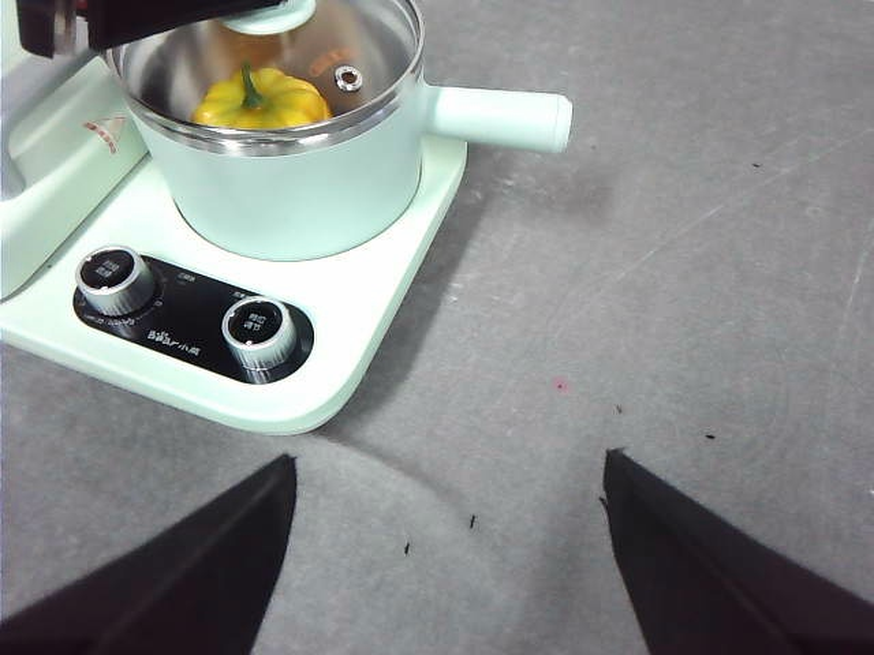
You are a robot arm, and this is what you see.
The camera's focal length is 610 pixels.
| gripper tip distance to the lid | 29.8 cm. |
